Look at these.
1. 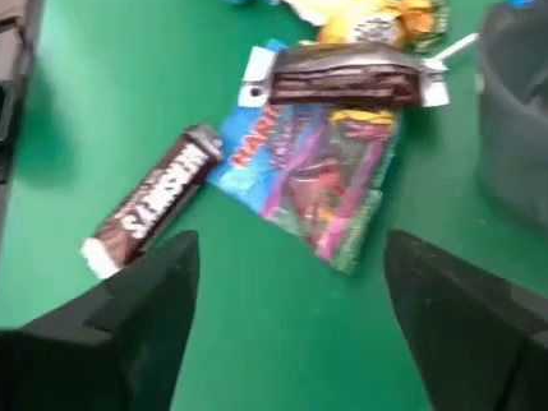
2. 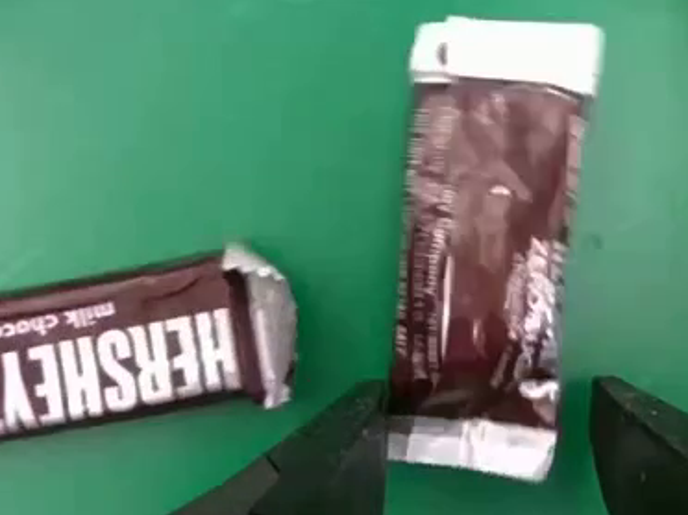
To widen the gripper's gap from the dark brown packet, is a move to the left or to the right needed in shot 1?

Right

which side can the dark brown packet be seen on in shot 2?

Right

